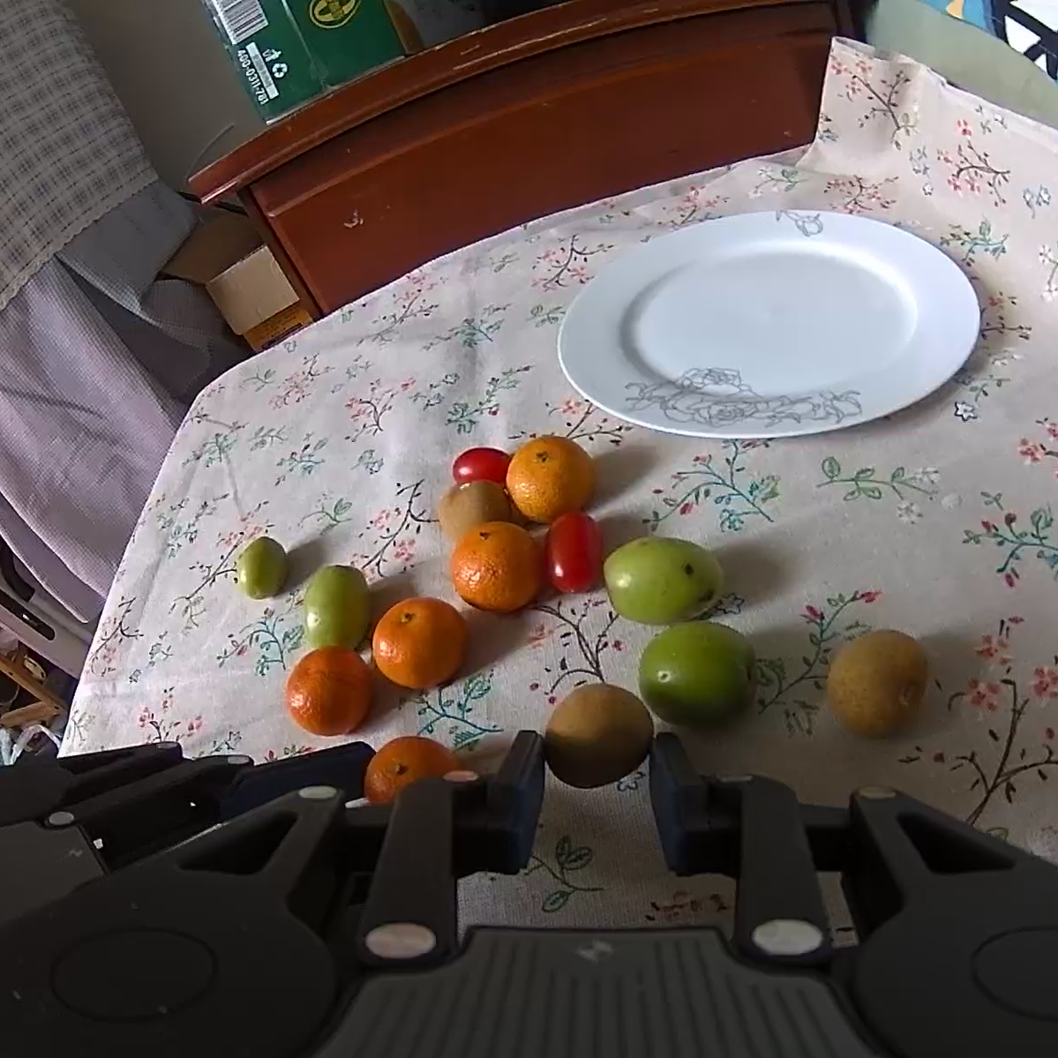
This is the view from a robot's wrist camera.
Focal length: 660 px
As seen in the frame, should the white plate at [776, 324] be carried up or down to reach the kiwi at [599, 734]?
Answer: Down
Given that the kiwi won't move, must the white plate at [776, 324] go left or right to reach it?
Answer: Left
Would the kiwi be narrow enough for fingers opened to 60 mm?
Answer: Yes
